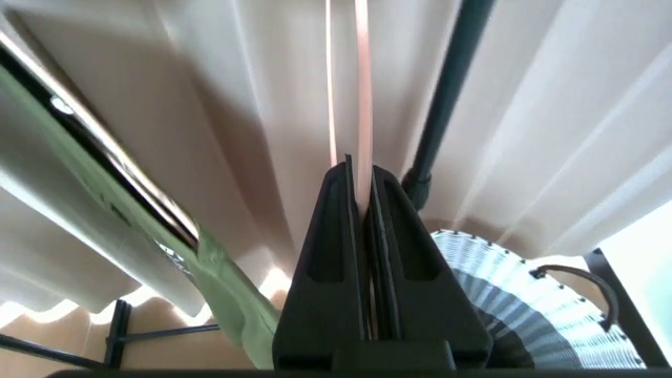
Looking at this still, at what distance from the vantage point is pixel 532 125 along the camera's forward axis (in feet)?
1.950

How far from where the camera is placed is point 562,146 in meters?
0.652

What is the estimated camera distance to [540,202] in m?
0.821

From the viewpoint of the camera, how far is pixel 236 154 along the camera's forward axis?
0.571 meters

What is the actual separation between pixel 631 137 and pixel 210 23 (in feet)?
2.484

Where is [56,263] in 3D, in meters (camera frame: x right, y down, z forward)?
(-0.684, 0.173, 0.832)

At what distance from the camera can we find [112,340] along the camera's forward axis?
1020 millimetres

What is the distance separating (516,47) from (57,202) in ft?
2.243

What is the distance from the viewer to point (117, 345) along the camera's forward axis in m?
1.018

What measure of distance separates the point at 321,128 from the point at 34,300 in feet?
3.552

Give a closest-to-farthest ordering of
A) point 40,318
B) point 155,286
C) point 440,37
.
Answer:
point 440,37, point 155,286, point 40,318

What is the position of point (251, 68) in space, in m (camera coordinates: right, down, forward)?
(-0.104, -0.157, 0.431)

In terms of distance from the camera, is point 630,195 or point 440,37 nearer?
point 440,37

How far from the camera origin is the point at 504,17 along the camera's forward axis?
41.1 centimetres

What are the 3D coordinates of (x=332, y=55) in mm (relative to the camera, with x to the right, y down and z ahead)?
(-2, -174, 431)

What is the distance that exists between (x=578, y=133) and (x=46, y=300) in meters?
1.457

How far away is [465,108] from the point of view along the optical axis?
0.532 m

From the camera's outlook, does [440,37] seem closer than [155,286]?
Yes

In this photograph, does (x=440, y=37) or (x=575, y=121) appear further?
(x=575, y=121)

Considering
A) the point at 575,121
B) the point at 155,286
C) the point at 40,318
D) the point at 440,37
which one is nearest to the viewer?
the point at 440,37

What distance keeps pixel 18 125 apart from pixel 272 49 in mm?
329

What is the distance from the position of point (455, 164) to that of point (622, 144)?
33.5 cm

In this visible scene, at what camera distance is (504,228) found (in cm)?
92.4
